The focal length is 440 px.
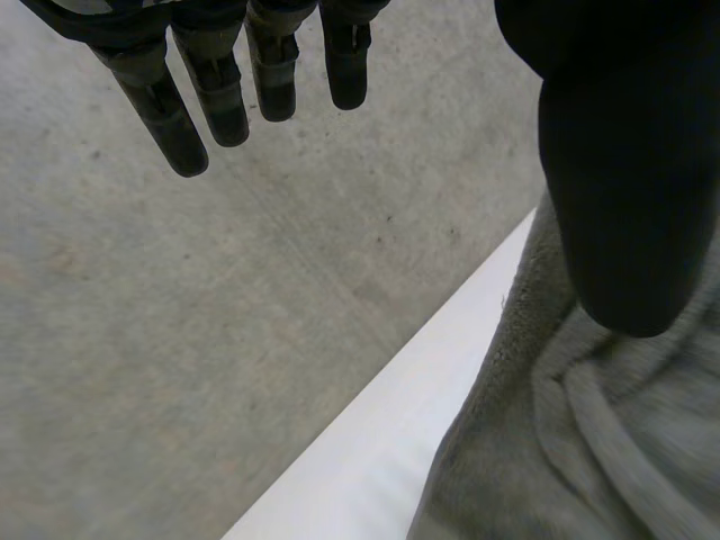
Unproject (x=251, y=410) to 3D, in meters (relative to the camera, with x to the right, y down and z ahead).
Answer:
(-0.154, 0.192, 0.620)

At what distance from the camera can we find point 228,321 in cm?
61.5

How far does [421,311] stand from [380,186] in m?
0.213

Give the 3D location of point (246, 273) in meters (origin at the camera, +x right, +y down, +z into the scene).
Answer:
(-0.162, 0.000, 0.628)

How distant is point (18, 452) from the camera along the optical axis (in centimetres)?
52.2

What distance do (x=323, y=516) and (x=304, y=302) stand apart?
11.43 inches

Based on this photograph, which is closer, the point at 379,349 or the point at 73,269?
the point at 73,269

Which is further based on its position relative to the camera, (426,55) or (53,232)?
(426,55)

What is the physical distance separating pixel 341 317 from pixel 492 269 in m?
0.257

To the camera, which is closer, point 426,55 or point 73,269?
point 73,269

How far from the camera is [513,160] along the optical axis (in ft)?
2.640

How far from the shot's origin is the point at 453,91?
2.516 feet

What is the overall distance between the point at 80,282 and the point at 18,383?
13.5 cm

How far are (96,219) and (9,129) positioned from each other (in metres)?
0.142

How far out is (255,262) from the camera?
2.077ft

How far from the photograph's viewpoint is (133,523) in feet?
1.839

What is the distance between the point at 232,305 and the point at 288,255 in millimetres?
107

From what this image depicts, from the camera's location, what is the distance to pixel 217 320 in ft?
2.001

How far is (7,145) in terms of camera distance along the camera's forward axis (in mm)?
534

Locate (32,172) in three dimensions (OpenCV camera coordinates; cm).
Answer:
(-40.7, -12.5, 54.1)

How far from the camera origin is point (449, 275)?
0.744m
